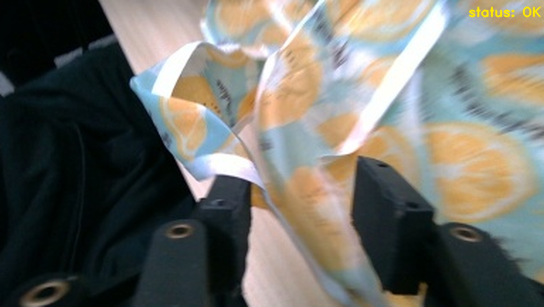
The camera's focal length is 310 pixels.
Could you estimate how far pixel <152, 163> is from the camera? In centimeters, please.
~29.9 cm

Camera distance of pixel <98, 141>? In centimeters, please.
~30.7 cm

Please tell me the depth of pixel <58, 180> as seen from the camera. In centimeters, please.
~24.9 cm

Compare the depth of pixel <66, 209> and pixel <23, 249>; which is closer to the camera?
pixel <23, 249>

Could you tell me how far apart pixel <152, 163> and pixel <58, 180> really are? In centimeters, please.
~7.7 cm

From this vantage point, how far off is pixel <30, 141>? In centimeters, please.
~25.8 cm

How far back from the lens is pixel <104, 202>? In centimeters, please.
~26.9 cm

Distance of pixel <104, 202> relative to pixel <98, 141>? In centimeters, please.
~7.2 cm

